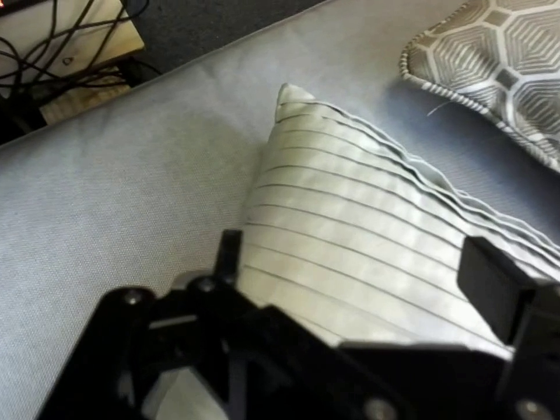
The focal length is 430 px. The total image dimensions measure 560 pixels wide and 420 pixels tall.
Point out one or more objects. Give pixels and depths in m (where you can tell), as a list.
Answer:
- tan pillow [547, 70]: 0.292 m
- white pillow [349, 186]

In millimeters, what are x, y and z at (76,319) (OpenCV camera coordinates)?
(-139, 75, 286)

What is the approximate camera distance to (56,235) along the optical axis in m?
0.30

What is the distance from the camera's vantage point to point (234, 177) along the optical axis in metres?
0.34

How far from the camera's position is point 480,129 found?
0.38 m

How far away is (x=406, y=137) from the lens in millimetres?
369

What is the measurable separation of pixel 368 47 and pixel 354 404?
377 mm

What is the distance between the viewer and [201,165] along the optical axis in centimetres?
33.4

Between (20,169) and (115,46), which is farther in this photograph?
(115,46)

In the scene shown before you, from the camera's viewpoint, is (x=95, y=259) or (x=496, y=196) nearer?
(x=95, y=259)

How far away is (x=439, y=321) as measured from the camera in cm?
22.9

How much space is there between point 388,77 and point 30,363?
1.172 feet

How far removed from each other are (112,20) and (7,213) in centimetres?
46.5

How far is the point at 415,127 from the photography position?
37.3cm

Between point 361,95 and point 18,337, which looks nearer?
point 18,337

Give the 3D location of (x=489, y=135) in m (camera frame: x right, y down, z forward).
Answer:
(0.182, -0.066, 0.382)

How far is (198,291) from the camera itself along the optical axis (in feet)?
0.37

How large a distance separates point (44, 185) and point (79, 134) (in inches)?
1.97
